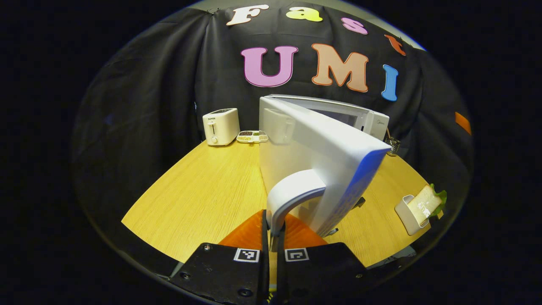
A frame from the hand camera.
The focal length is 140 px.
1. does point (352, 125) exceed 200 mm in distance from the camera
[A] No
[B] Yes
[B] Yes
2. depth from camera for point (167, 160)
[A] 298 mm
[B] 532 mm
[B] 532 mm
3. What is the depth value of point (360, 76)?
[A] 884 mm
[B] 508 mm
[B] 508 mm
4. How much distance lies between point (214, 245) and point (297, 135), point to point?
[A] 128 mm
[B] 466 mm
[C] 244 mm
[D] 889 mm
[A] 128 mm
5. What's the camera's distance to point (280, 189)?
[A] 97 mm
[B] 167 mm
[A] 97 mm
